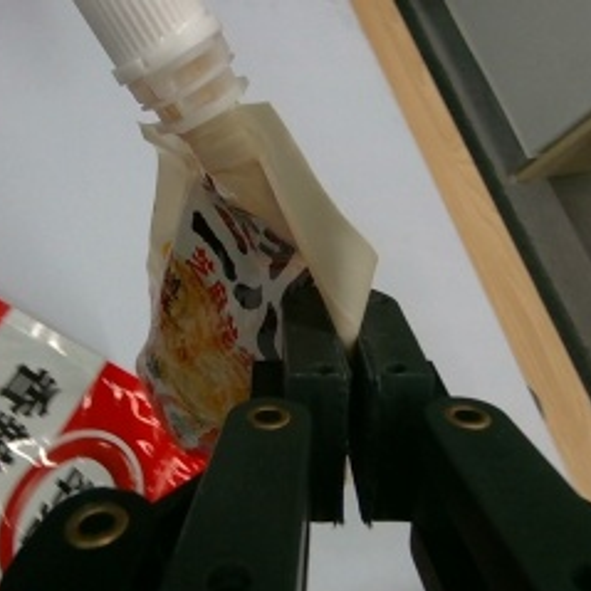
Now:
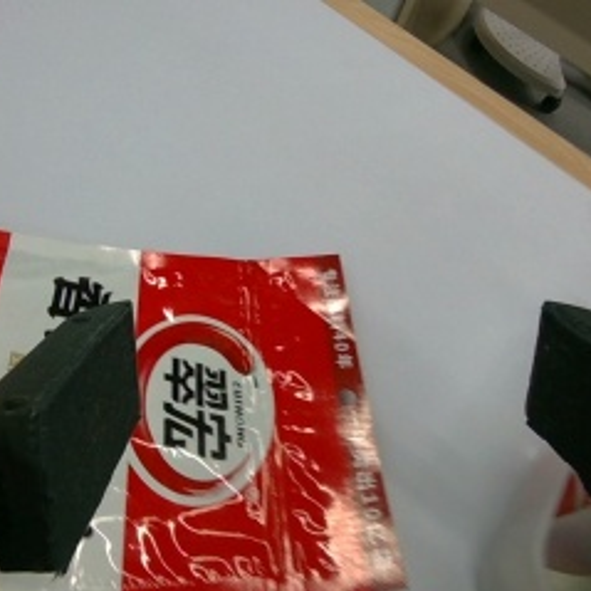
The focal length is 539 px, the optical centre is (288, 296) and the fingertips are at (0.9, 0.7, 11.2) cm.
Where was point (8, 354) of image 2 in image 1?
out of view
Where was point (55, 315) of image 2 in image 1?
[3, 396]
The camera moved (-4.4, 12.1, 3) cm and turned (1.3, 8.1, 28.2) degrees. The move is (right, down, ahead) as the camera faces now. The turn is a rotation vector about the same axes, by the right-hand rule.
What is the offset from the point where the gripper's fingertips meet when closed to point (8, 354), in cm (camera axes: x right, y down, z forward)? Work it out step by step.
Same point in image 1: out of view, so can't triangulate
Depth by eye ≈ 20.5 cm
Right of the camera = (x − centre x) × depth ÷ focal length = (8 − 288) × 20.5 ÷ 539 = -10.6 cm
Down from the camera = (y − centre y) × depth ÷ focal length = (354 − 296) × 20.5 ÷ 539 = 2.2 cm
Offset = (right, down, depth) − fingertips = (-10.6, 2.2, 20.5) − (0.9, 0.7, 11.2) = (-11.5, 1.5, 9.3) cm
Between the fingers? no
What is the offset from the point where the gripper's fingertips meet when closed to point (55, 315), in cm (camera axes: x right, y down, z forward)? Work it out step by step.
Same point in image 1: (3, 396)
Lens distortion: small
Corrected for the turn = (3, 396) rotated by (-1.3, -8.1, -28.2) degrees = (-7, 570)
Shift in y = 570 − 315 = 255 px
Pixels from centre = 570 − 296 = 274 px
Depth = (focal length × move down − pixels from centre × move ahead) ÷ shift = (539 × 12.1 − 274 × 3) ÷ 255 = (6521.9 − 822) ÷ 255 = 5699.9 ÷ 255 = 22.4 cm
Right of the camera = (x − centre x) × depth ÷ focal length = (55 − 288) × 22.4 ÷ 539 = -9.7 cm
Down from the camera = (y − centre y) × depth ÷ focal length = (315 − 296) × 22.4 ÷ 539 = 0.8 cm
Offset = (right, down, depth) − fingertips = (-9.7, 0.8, 22.4) − (0.9, 0.7, 11.2) = (-10.6, 0.1, 11.2) cm
Between the fingers? no
